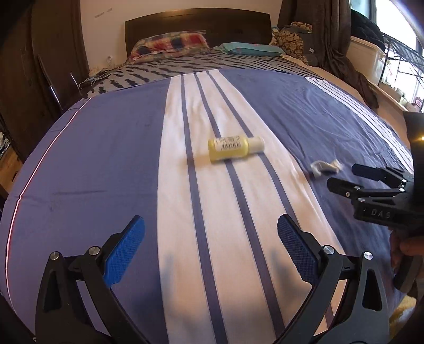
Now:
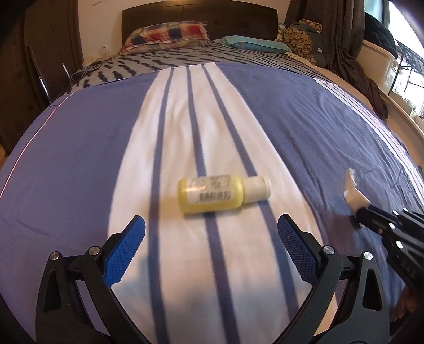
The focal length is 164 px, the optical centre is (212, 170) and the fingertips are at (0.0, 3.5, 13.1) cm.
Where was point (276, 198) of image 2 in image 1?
[269, 151]
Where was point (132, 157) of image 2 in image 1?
[168, 136]
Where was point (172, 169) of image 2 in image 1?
[198, 140]
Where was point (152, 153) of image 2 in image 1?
[183, 133]
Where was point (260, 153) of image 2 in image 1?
[257, 128]
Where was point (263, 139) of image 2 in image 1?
[259, 120]
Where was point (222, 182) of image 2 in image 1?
[234, 138]
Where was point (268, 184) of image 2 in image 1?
[262, 140]
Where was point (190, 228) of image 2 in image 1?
[217, 169]
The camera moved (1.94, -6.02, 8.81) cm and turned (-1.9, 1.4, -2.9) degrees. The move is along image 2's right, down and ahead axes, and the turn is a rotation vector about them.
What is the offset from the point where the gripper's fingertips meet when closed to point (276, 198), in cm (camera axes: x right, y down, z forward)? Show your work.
In image 1: (269, 151)
Lens distortion: small
With the camera's turn undone = (269, 151) rotated by (1.9, -1.4, 2.9) degrees = (266, 148)
Parallax in y = 148 - 198 = -50 px
Pixels from centre = 148 - 170 = -22 px
Depth = (focal length * move down - pixels from centre * move ahead) / parallax = (164 * (-6.02) - (-22) * 8.81) / (-50) = (-987.28 - (-193.82)) / (-50) = -793.46 / (-50) = 15.9 cm
Right of the camera ≈ 6.6 cm
Down from the camera ≈ 2.9 cm
From the fingertips = (right, down, depth) - fingertips = (6.6, 2.9, 15.9) - (0.0, 3.5, 13.1) = (6.6, -0.6, 2.8) cm
Is that point where the fingertips would close? no
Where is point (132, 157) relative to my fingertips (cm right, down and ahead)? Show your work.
In image 1: (168, 136)
Lens distortion: too large to triangulate
Depth by eye ≈ 19.1 cm
Right of the camera ≈ -10.3 cm
Down from the camera ≈ -1.7 cm
From the fingertips = (right, down, depth) - fingertips = (-10.3, -1.7, 19.1) - (0.0, 3.5, 13.1) = (-10.3, -5.2, 6.0) cm
Is that point where the fingertips would close? no
